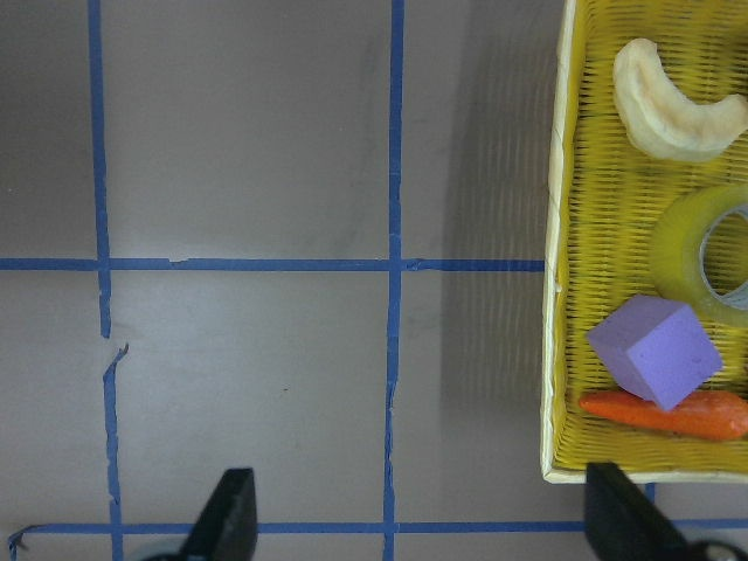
The gap between the jaw tips and the tape at (x=686, y=224) is about 35.6 centimetres.
